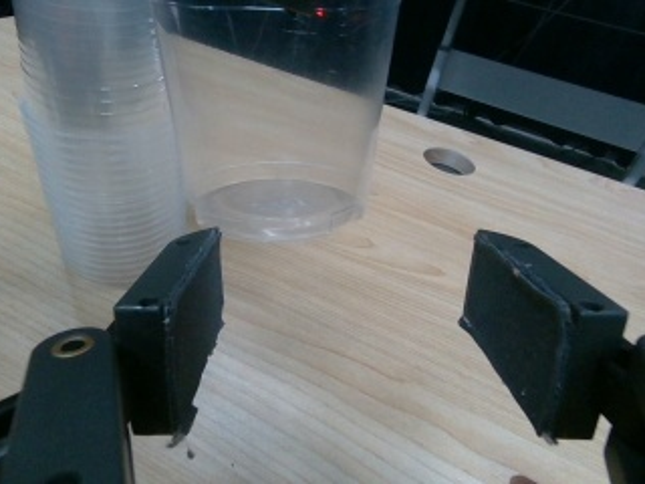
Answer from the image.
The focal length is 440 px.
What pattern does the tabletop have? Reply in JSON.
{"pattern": "wood grain"}

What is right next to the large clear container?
a stack of clear plastic cups

Quick one: depth of point (59, 277)?
I'd say 0.233 m.

camera to point (180, 448) distance pls
Looks like 0.179 m.

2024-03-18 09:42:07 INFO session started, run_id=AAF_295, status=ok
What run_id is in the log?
AAF_295

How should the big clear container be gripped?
gently, without squeezing its sides hard

I'm checking: point (51, 164) further than 0.3 m from the camera? Answer yes or no.
no

Is the wooden table near (359, 386) at less than 0.49 m from the camera? Answer yes or no.
yes

